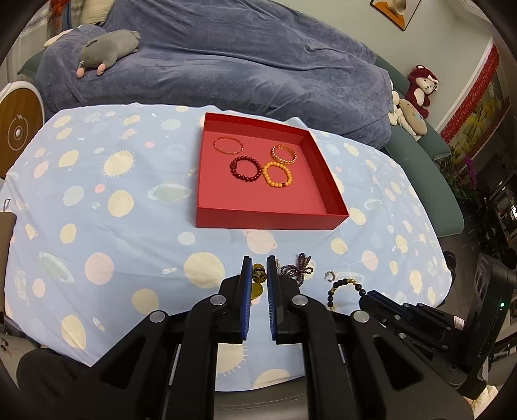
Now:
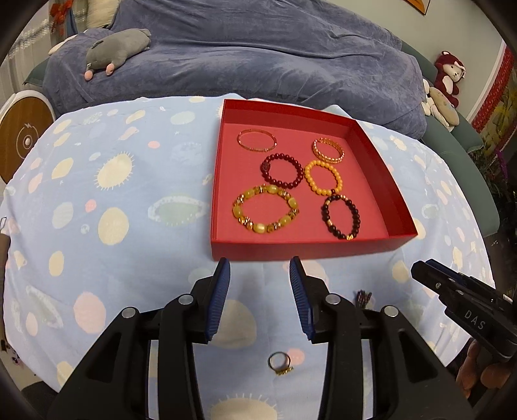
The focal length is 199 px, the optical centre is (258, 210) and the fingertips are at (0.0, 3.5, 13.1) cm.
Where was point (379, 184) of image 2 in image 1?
[322, 181]
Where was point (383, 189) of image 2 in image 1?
[325, 184]
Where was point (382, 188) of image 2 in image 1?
[324, 183]
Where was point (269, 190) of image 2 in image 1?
[235, 181]
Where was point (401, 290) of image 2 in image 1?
[340, 260]
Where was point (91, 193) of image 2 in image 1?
[99, 179]
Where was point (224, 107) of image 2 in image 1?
[205, 119]
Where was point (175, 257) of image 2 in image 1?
[169, 223]
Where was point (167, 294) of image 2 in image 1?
[165, 249]
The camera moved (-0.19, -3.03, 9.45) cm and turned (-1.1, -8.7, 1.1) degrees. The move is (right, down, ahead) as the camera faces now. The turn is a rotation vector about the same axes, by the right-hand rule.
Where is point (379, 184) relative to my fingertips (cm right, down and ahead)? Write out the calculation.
In image 1: (322, 181)
Lens distortion: too large to triangulate
Estimated depth ≈ 26.5 cm
Right of the camera ≈ 18.6 cm
Down from the camera ≈ -3.9 cm
From the fingertips = (right, down, depth) − fingertips = (18.6, -3.9, 26.5) − (0.0, 3.5, 13.1) = (18.6, -7.4, 13.4) cm
Between the fingers? no
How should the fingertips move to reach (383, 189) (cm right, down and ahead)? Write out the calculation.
In image 1: (325, 184)
Lens distortion: too large to triangulate
Estimated depth ≈ 25.5 cm
Right of the camera ≈ 18.7 cm
Down from the camera ≈ -3.0 cm
From the fingertips = (right, down, depth) − fingertips = (18.7, -3.0, 25.5) − (0.0, 3.5, 13.1) = (18.7, -6.5, 12.4) cm
Between the fingers? no
